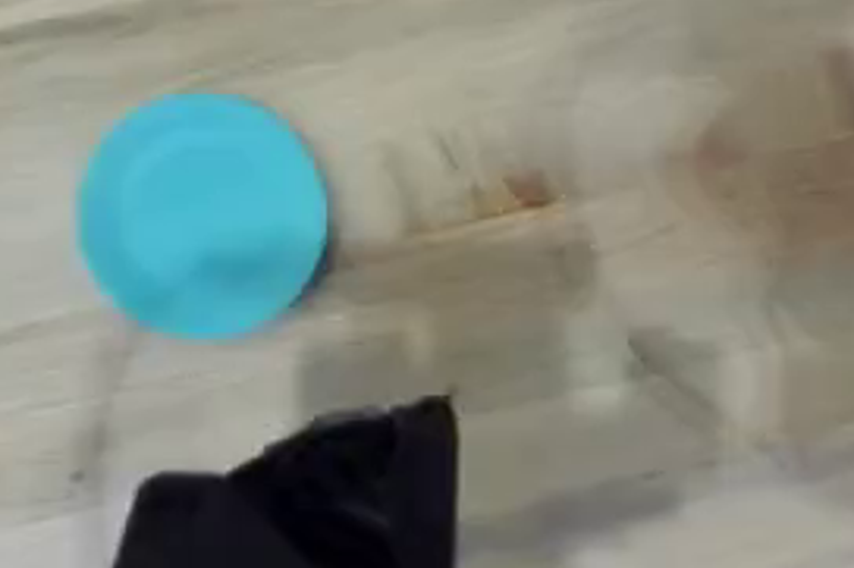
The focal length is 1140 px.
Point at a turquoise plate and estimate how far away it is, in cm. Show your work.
Location: (205, 214)
Opposite edges: (76, 216), (328, 216)
Span in the image = 328 - 76 = 252 px
True span ≈ 11.7 cm
Depth = focal length × true span / span in the image = 1140 × 11.7 / 252 = 52.9 cm
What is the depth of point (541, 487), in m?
0.55
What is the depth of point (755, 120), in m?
0.56
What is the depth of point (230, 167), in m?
0.54
